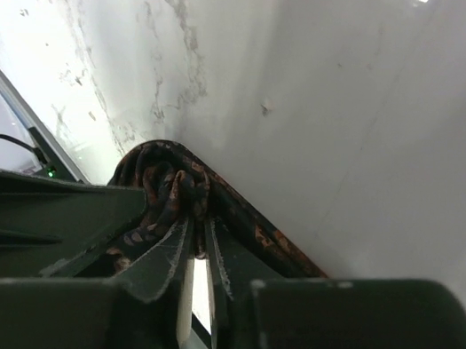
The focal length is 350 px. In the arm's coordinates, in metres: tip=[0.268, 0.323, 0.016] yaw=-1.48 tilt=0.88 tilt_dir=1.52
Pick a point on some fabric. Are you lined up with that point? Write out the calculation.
Fabric: pixel (181, 186)
Where the gripper would land if it went straight down: (213, 208)
Error right in the picture: about -0.004 m
Error up in the picture: about 0.019 m
Picture right, in the arm's axes = (cos(yaw), sin(yaw)) = (cos(-1.48), sin(-1.48)) = (0.091, -0.996)
Picture up, in the arm's axes = (-sin(yaw), cos(yaw)) = (0.996, 0.091)
Move = error right * picture right + error up * picture up = -0.004 * (0.091, -0.996) + 0.019 * (0.996, 0.091) = (0.019, 0.006) m
Goal = tip + move = (0.268, 0.323) + (0.019, 0.006) = (0.287, 0.329) m
Distance to move = sqrt(0.019^2 + 0.006^2) = 0.01992 m
Lined up (within 0.02 m)? 0.01992 < 0.02, so yes
